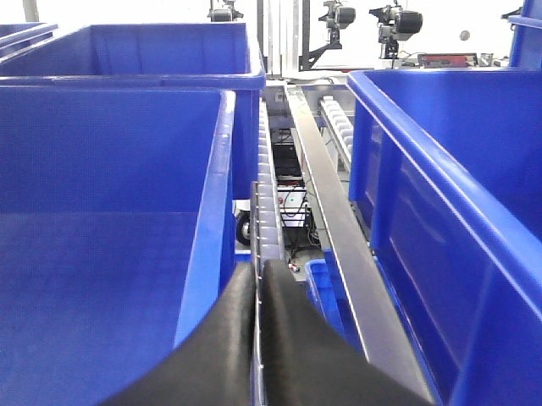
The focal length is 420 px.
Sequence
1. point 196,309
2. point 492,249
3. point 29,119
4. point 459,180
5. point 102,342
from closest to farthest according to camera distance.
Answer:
point 196,309 → point 492,249 → point 459,180 → point 102,342 → point 29,119

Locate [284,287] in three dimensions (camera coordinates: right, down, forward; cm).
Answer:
(0.6, 2.4, 9.7)

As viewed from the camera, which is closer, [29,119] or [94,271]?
[94,271]

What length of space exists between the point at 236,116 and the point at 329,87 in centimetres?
57.3

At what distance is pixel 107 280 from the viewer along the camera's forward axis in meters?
0.408

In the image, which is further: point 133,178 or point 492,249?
point 133,178

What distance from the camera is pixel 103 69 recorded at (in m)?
0.894

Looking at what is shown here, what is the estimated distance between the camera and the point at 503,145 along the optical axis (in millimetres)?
531

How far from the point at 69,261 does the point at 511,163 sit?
0.547 metres

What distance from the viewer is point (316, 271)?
1.006 meters

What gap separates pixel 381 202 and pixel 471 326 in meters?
0.167

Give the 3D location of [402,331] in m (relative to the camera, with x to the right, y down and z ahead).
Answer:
(0.108, 0.111, 0.316)

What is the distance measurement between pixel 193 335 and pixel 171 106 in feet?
1.321

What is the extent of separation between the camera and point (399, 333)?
315 mm

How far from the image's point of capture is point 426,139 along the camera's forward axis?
0.302 metres

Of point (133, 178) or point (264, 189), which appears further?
point (264, 189)

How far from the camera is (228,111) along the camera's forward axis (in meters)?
0.397

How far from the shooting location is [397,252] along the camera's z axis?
392 millimetres

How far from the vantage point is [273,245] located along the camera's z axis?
1.574 ft

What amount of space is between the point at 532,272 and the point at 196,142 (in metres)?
0.360

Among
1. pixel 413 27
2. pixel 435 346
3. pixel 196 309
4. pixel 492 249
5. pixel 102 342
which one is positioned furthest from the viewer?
pixel 413 27

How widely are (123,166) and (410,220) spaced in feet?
1.045

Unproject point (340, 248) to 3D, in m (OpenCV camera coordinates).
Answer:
(0.080, 0.063, 0.412)
